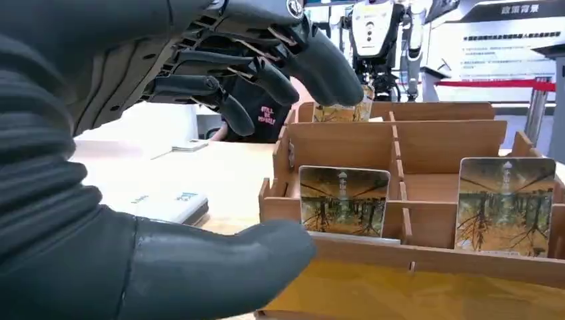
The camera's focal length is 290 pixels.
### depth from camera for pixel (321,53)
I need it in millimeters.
140

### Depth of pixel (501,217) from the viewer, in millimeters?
188

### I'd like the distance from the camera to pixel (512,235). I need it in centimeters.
19.1

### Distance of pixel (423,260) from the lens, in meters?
0.174

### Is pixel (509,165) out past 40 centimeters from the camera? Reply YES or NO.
NO

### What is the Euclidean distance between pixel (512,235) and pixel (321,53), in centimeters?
17.6

